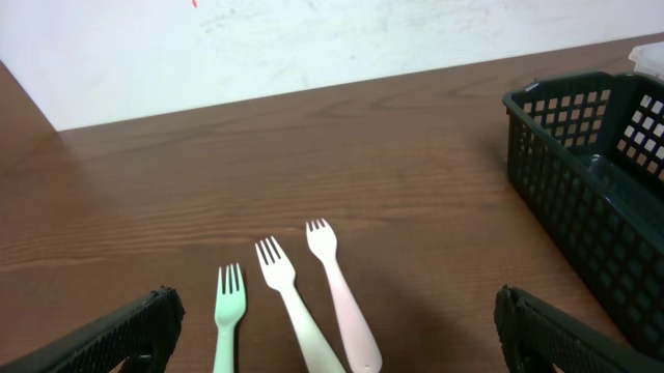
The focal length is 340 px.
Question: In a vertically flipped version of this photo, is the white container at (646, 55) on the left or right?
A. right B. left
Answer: A

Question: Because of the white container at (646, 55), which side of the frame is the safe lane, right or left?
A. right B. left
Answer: B

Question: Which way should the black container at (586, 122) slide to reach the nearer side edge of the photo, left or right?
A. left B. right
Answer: B

